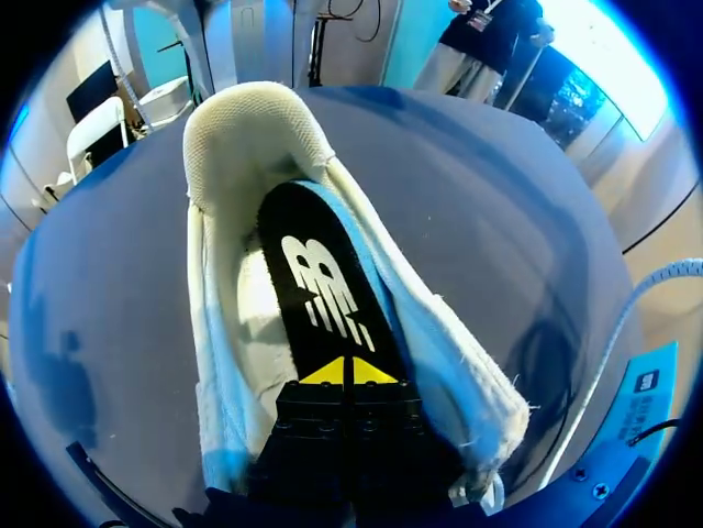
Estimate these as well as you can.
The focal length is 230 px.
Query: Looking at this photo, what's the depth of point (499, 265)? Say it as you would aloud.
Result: Seven inches
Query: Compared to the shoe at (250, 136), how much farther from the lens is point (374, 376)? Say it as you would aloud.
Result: One inch
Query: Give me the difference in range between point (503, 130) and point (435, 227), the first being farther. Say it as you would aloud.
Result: Five inches
